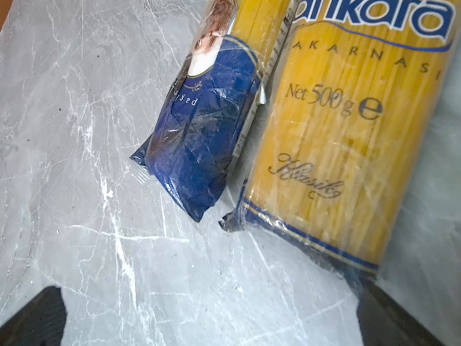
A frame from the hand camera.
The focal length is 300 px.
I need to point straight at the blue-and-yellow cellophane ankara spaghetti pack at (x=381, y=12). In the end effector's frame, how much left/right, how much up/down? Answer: Right by 3.1 inches / up by 2.8 inches.
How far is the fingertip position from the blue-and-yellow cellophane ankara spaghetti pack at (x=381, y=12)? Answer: Roughly 5.3 inches.
